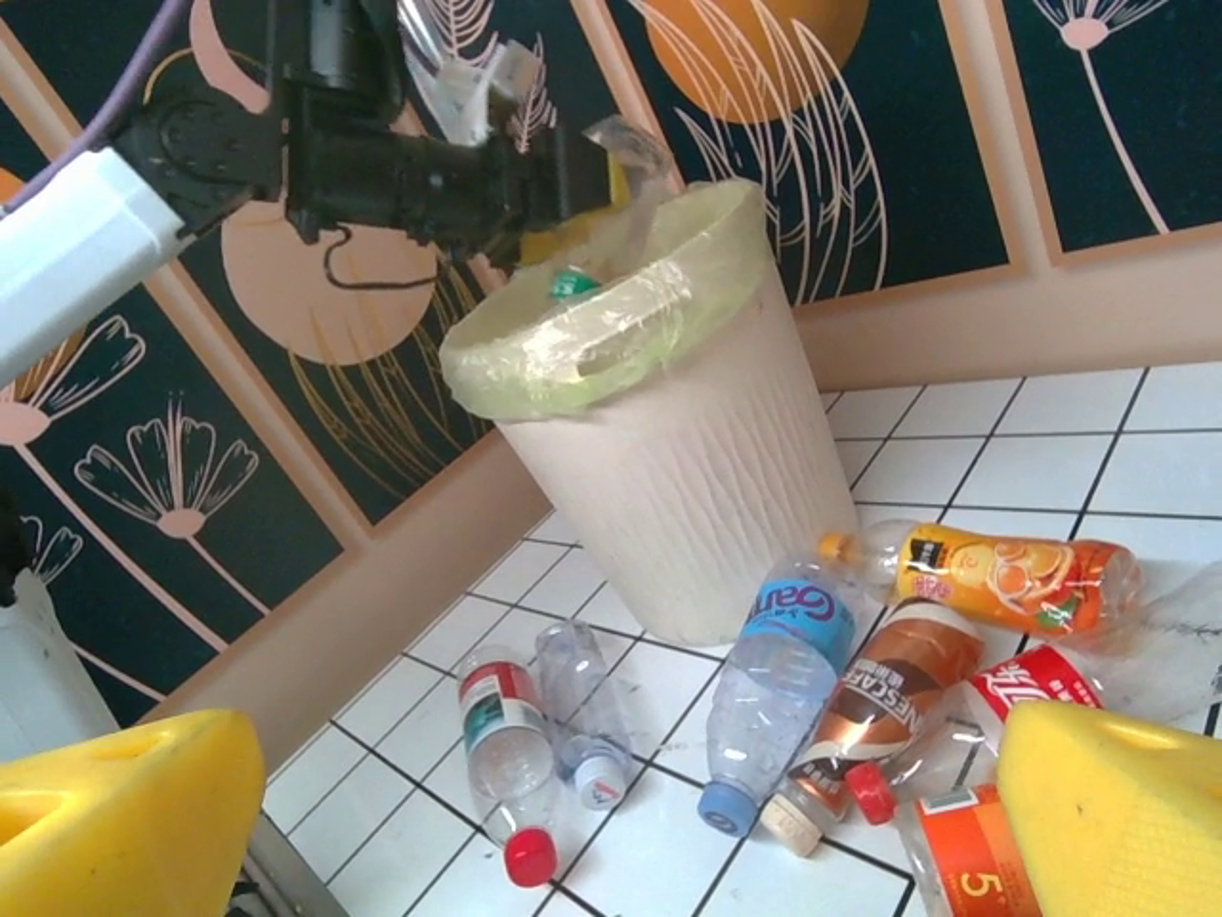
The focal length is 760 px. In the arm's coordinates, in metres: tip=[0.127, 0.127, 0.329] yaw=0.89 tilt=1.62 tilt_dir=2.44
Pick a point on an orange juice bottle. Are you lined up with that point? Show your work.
Orange juice bottle: at (1041, 587)
Spot straight below the gripper: below the image
Gap right in the image: about 0.141 m
Gap up in the image: about 0.297 m
Image right, in the arm's axes = (cos(yaw), sin(yaw)) = (cos(0.89), sin(0.89)) = (0.629, 0.777)
Image up, in the arm's axes = (-sin(yaw), cos(yaw)) = (-0.777, 0.629)
Move = gap right * image right + gap up * image up = 0.141 * (0.629, 0.777) + 0.297 * (-0.777, 0.629) = (-0.142, 0.296) m
Goal = tip + move = (0.127, 0.127) + (-0.142, 0.296) = (-0.015, 0.423) m
Distance to move = sqrt((-0.142)^2 + 0.296^2) = 0.328 m
Lined up (within 0.02 m)? 0.328 >= 0.02, so no
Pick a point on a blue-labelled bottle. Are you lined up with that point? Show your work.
Blue-labelled bottle: at (787, 660)
Spot straight below the gripper: below the image
Gap right in the image: about -0.009 m
Gap up in the image: about 0.313 m
Image right, in the arm's axes = (cos(yaw), sin(yaw)) = (cos(0.89), sin(0.89)) = (0.629, 0.777)
Image up, in the arm's axes = (-sin(yaw), cos(yaw)) = (-0.777, 0.629)
Move = gap right * image right + gap up * image up = -0.009 * (0.629, 0.777) + 0.313 * (-0.777, 0.629) = (-0.249, 0.190) m
Goal = tip + move = (0.127, 0.127) + (-0.249, 0.190) = (-0.122, 0.317) m
Distance to move = sqrt((-0.249)^2 + 0.190^2) = 0.313 m
Lined up (within 0.02 m)? 0.313 >= 0.02, so no
